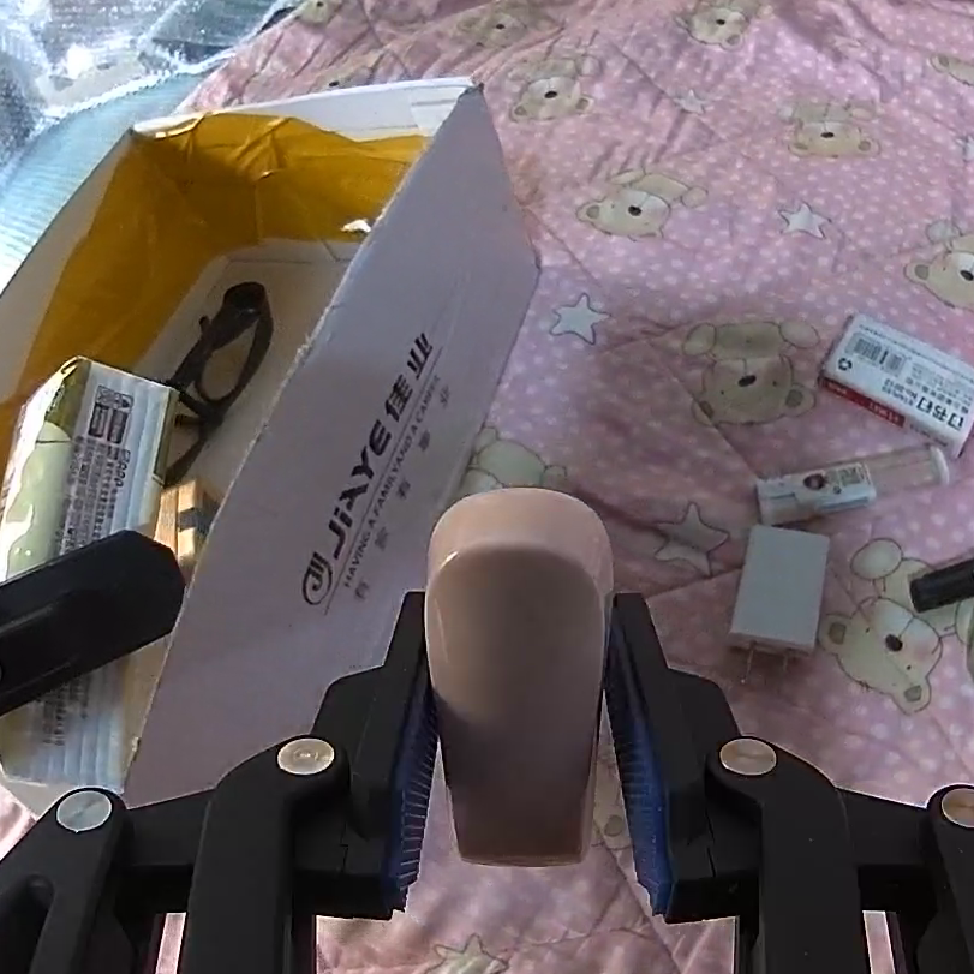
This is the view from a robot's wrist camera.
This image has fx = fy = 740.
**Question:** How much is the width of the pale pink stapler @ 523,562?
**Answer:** The pale pink stapler @ 523,562: about 22 mm.

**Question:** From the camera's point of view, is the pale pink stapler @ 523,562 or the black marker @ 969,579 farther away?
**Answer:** The black marker, it's more distant.

